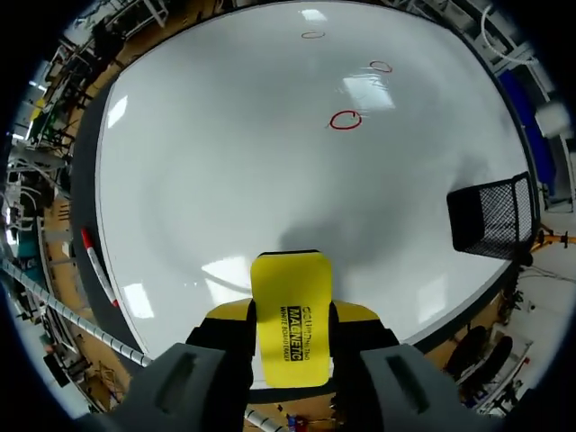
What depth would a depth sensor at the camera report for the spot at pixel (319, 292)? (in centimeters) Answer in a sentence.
The camera is 10.0 cm from the spot at pixel (319, 292).
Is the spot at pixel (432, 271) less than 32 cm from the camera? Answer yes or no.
Yes
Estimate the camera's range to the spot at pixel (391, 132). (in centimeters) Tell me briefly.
Depth: 16.6 cm.
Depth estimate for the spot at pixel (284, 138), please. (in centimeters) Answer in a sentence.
I'd say 16.8 cm.
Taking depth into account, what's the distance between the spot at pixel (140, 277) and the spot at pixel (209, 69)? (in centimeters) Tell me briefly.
Estimated: 27.7 cm.
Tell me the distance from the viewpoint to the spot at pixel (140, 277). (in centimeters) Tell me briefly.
About 17.1 cm from the camera.
